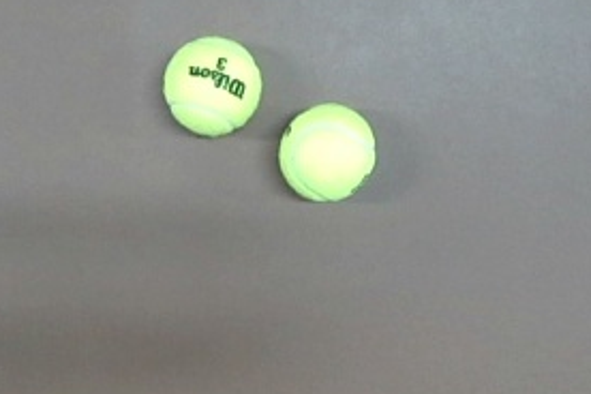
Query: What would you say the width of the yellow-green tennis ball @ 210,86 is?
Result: Approximately 6.6 cm.
